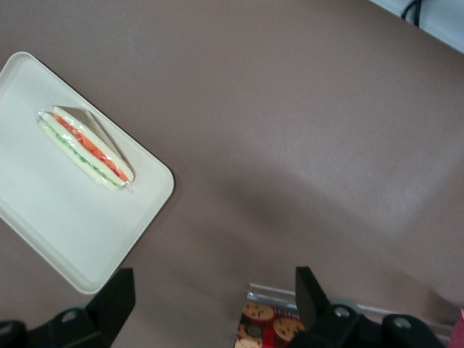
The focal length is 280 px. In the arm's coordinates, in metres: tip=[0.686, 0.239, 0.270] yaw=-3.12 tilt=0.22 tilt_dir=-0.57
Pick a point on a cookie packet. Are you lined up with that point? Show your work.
Cookie packet: at (267, 327)
Going straight down, the gripper lands at: (263, 207)
Gap right in the picture ~ 0.011 m
Gap up in the picture ~ -0.142 m
Picture right, in the arm's axes = (cos(yaw), sin(yaw)) = (cos(-3.12), sin(-3.12)) = (-1.000, -0.022)
Picture up, in the arm's axes = (-sin(yaw), cos(yaw)) = (0.022, -1.000)
Move = gap right * picture right + gap up * picture up = 0.011 * (-1.000, -0.022) + (-0.142) * (0.022, -1.000) = (-0.014, 0.142) m
New position = tip + move = (0.686, 0.239) + (-0.014, 0.142) = (0.672, 0.381) m
Distance to move = sqrt((-0.014)**2 + 0.142**2) = 0.143 m
Lined up (within 0.02 m)? 0.143 >= 0.02, so no
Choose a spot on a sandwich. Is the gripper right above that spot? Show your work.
Sandwich: at (85, 148)
Going straight down, the gripper lands at: (263, 207)
Gap right in the picture ~ -0.267 m
Gap up in the picture ~ 0.095 m
Picture right, in the arm's axes = (cos(yaw), sin(yaw)) = (cos(-3.12), sin(-3.12)) = (-1.000, -0.022)
Picture up, in the arm's axes = (-sin(yaw), cos(yaw)) = (0.022, -1.000)
Move = gap right * picture right + gap up * picture up = -0.267 * (-1.000, -0.022) + 0.095 * (0.022, -1.000) = (0.269, -0.089) m
New position = tip + move = (0.686, 0.239) + (0.269, -0.089) = (0.955, 0.150) m
Distance to move = sqrt(0.269**2 + (-0.089)**2) = 0.283 m
Lined up (within 0.02 m)? 0.283 >= 0.02, so no
